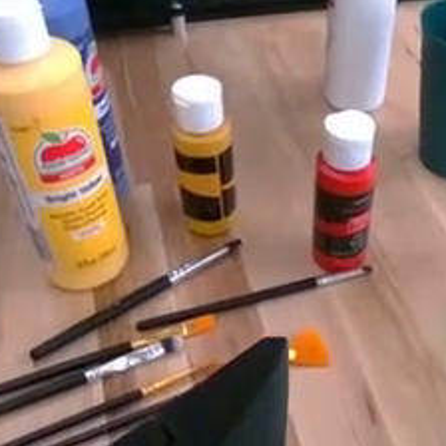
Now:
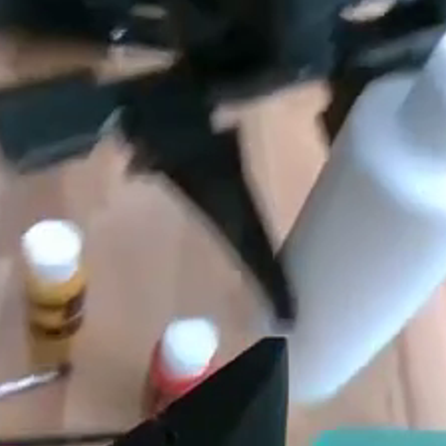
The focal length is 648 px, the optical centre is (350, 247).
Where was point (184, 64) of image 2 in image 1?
moved
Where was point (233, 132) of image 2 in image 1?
moved
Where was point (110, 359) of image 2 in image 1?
[271, 234]
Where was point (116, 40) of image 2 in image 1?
[176, 15]
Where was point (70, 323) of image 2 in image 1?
[226, 192]
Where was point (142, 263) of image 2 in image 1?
[267, 160]
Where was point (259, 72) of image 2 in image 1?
moved
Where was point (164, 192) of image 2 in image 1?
[263, 109]
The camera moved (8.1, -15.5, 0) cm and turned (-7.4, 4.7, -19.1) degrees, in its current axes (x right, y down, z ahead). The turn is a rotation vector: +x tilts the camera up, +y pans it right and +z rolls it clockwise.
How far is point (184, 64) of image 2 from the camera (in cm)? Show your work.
In image 1: it moved, so can't triangulate
Depth by eye ≈ 20.7 cm
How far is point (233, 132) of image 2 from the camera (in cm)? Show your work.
In image 1: it moved, so can't triangulate
Depth by eye ≈ 20.1 cm
